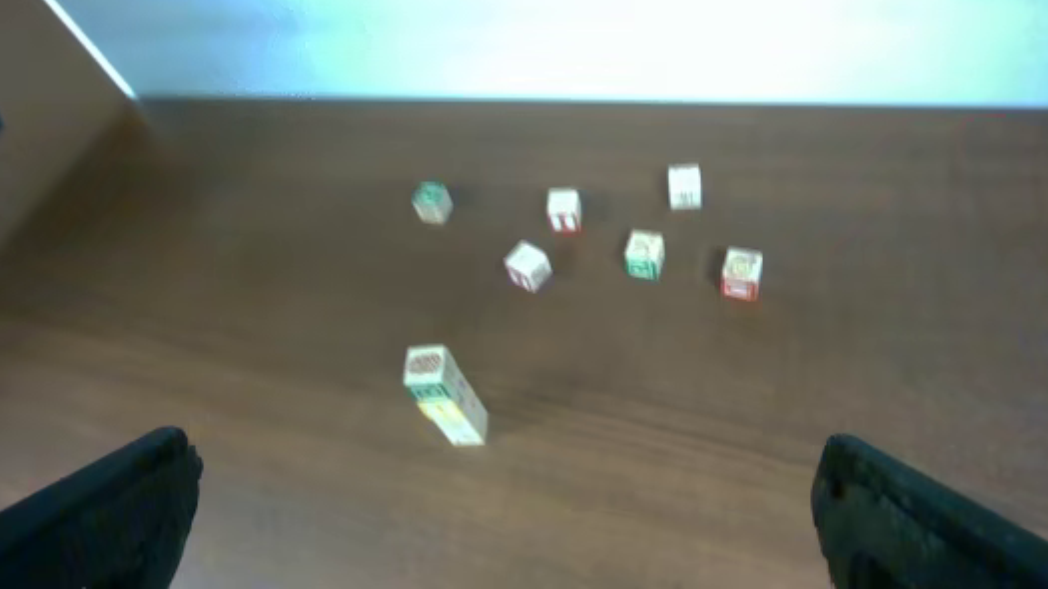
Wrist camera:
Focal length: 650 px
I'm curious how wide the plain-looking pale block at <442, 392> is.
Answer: about 3.8 cm
